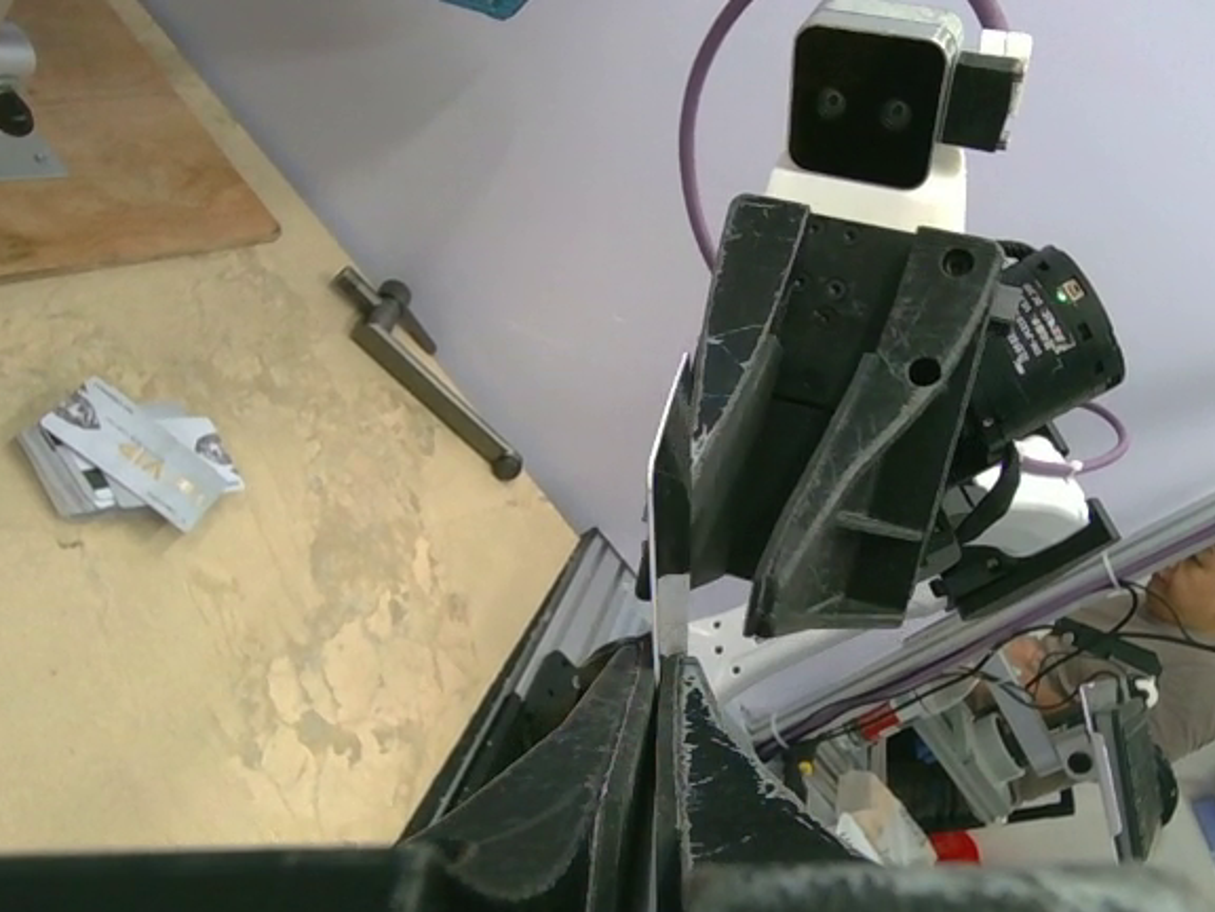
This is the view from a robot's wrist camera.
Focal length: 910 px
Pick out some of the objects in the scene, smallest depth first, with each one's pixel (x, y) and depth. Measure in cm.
silver card: [100, 423]; 51.2 cm
black monitor: [1138, 784]; 78.0 cm
black metal clamp: [384, 309]; 80.5 cm

